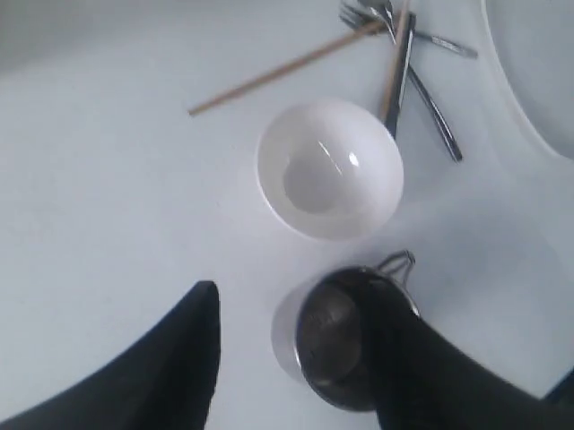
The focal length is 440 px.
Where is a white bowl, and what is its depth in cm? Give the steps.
Location: (332, 175)
Edge pixels: (315, 102), (345, 238)
Apparent size = sqrt((345 - 315)^2 + (238 - 102)^2) = 139 px
Actual size ≈ 10.4 cm
Distance from the camera = focal length * actual size / apparent size = 440 * 10.4 / 139 = 32.9 cm
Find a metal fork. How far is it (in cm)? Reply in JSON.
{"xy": [353, 17], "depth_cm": 42.8}
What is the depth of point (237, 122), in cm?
36.3
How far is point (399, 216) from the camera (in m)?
0.371
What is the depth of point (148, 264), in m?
0.311
